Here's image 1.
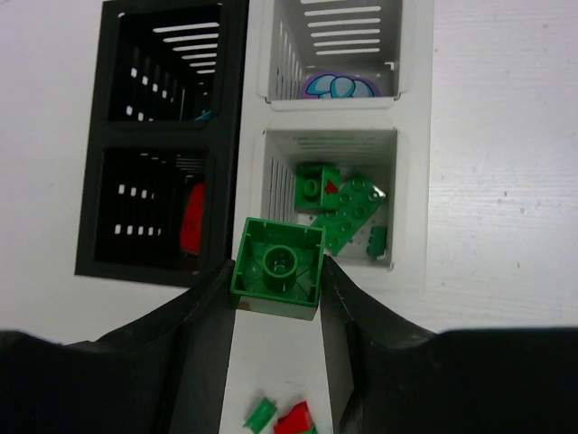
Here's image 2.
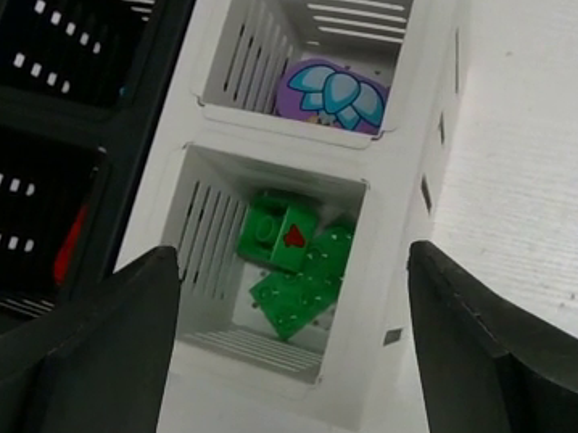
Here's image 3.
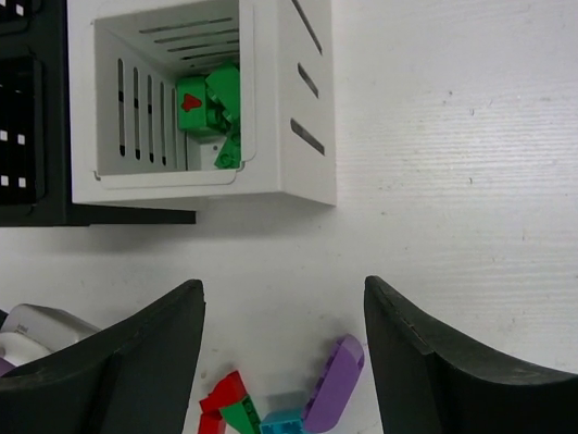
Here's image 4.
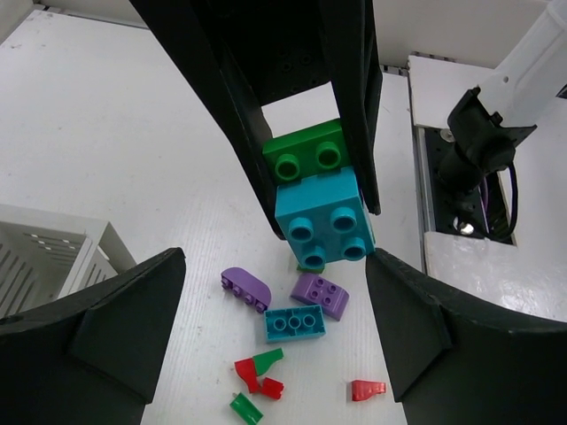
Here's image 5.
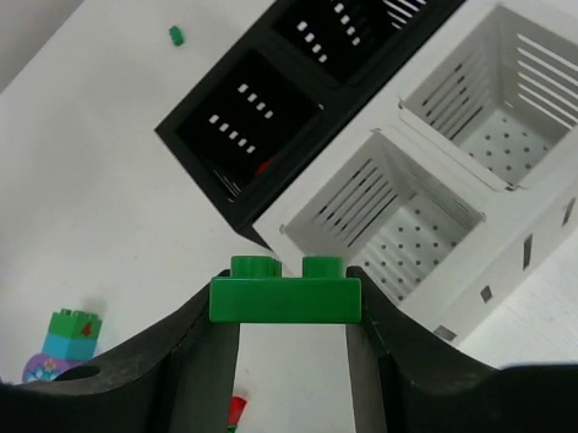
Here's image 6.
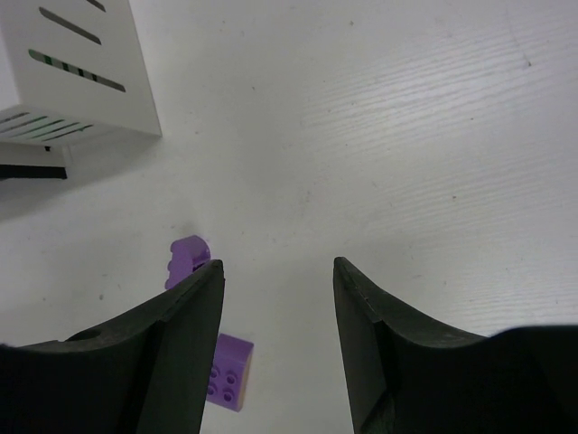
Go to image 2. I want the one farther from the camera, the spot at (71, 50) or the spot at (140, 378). In terms of distance to the camera, between the spot at (71, 50) and the spot at (140, 378) the larger belongs to the spot at (71, 50).
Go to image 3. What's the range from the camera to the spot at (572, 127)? The spot at (572, 127) is at a depth of 26.2 cm.
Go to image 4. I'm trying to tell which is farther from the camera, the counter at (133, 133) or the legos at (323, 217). In terms of distance to the camera, between the counter at (133, 133) and the legos at (323, 217) the larger belongs to the counter.
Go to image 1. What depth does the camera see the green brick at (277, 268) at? Measured from the camera, the green brick at (277, 268) is 15.0 cm away.
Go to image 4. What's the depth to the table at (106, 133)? The camera is separated from the table at (106, 133) by 50.2 cm.
